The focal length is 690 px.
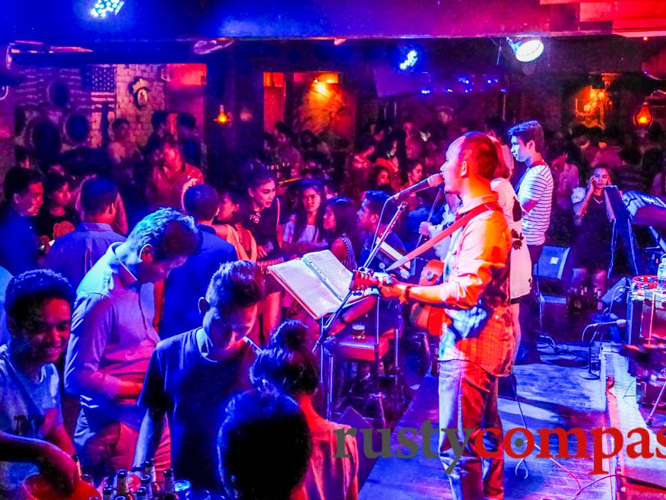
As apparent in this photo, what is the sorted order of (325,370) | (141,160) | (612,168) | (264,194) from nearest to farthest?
(325,370) → (264,194) → (141,160) → (612,168)

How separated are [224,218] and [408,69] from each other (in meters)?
7.14

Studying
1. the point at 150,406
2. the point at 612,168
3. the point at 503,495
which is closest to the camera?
the point at 150,406

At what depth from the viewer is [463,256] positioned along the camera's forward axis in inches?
128

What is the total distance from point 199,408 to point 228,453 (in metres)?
1.04

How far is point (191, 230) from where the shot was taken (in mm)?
3049

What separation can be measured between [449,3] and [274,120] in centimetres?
1168

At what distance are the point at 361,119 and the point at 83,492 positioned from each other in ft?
52.6

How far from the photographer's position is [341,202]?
6.33 metres

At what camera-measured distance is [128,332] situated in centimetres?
307

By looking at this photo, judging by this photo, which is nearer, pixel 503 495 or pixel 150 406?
pixel 150 406

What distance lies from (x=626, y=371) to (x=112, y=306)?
14.5ft

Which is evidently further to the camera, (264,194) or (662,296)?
(264,194)

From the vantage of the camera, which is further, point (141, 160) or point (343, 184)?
point (343, 184)

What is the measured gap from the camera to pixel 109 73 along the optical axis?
38.4ft

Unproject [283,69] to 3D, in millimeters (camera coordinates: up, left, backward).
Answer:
(3319, 901, -12687)

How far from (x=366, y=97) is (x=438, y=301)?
48.6 ft

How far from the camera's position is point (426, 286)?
340 centimetres

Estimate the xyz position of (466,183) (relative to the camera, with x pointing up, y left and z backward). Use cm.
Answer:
(33, -65, -334)

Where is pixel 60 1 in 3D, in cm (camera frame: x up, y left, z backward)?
(229, 250, -636)

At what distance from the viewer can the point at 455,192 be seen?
3.45 m

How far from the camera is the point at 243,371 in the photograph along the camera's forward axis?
2697mm

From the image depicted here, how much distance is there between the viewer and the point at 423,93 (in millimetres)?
17030
